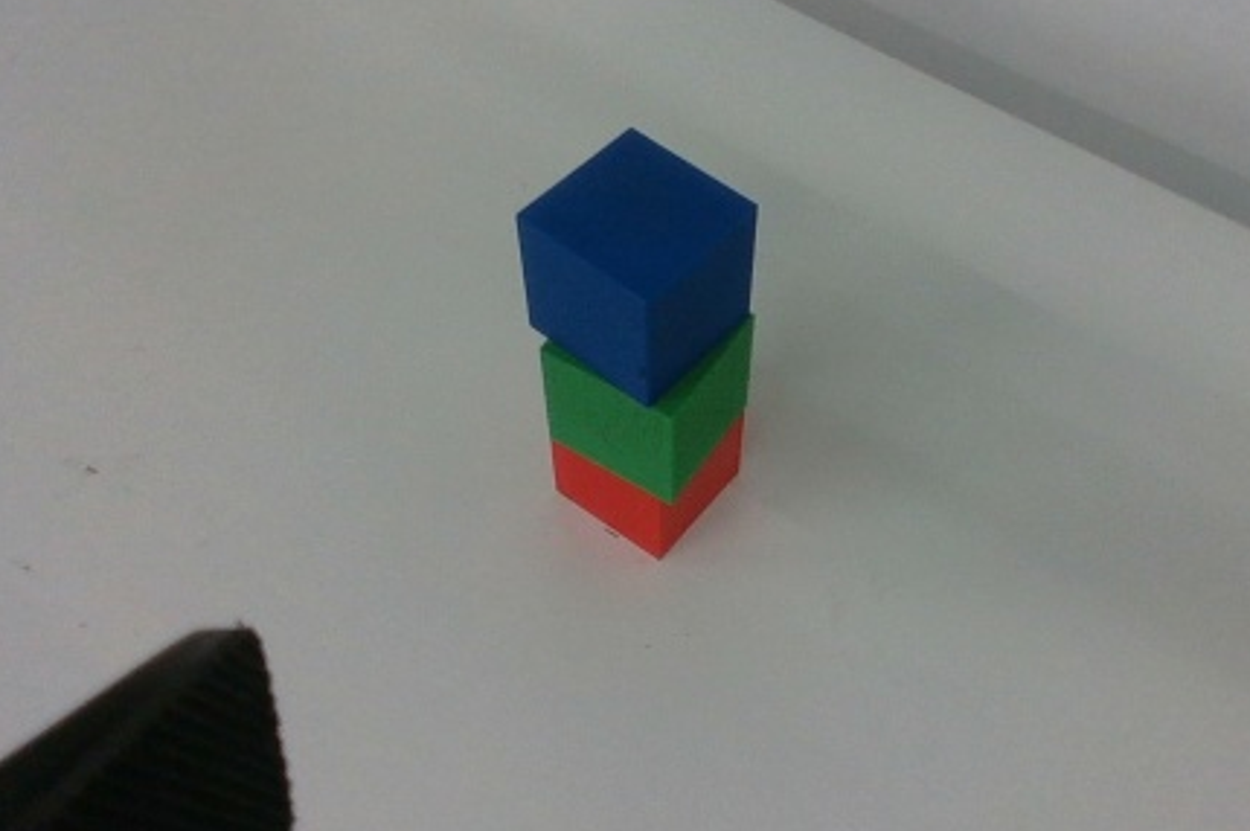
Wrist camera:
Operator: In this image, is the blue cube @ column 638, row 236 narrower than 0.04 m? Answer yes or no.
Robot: No
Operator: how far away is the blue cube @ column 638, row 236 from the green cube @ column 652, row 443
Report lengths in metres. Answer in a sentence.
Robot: It's about 0.076 m.
